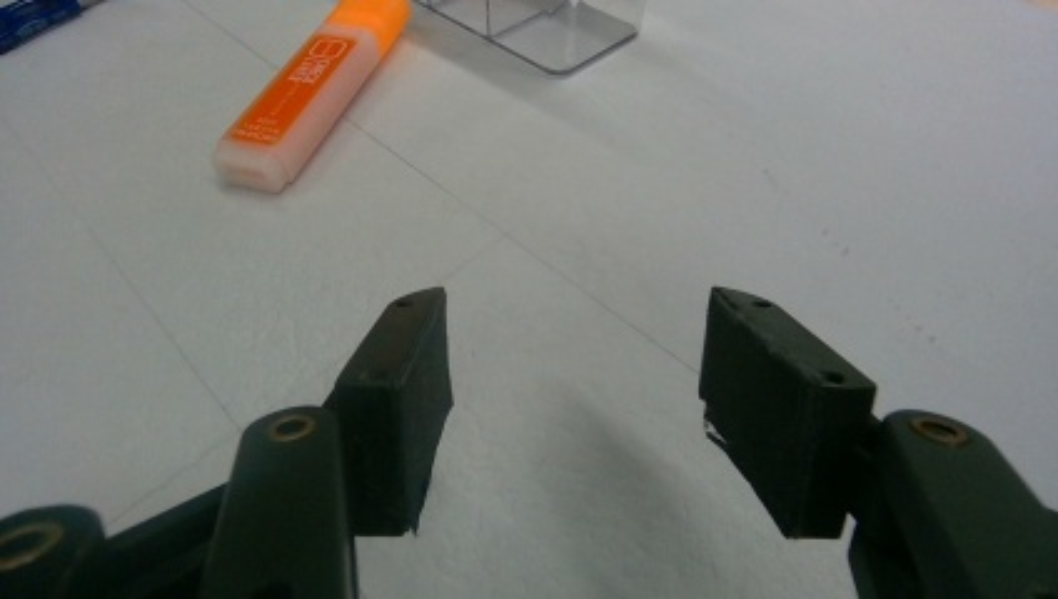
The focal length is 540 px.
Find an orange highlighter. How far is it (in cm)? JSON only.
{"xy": [265, 146], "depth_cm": 17.5}
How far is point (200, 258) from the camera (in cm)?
16.7
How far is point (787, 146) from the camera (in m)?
0.20
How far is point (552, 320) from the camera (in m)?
0.15
